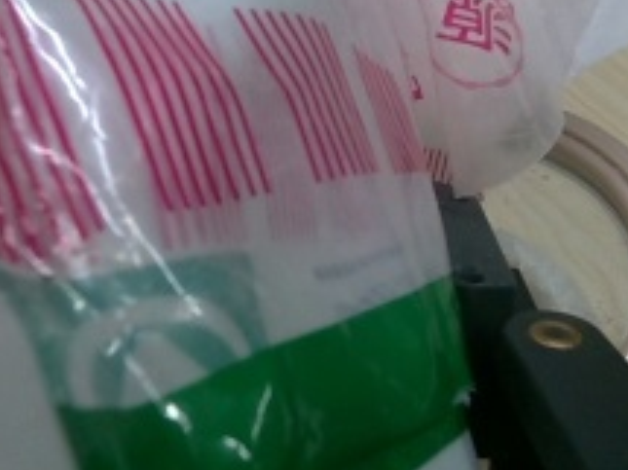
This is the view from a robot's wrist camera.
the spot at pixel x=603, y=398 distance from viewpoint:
6.1 cm.
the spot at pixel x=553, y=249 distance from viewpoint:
22.1 cm.
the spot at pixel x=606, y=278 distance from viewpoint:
21.2 cm.
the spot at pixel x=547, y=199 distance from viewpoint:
23.1 cm.
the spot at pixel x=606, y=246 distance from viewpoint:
21.8 cm.
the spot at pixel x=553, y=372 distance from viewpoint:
6.5 cm.
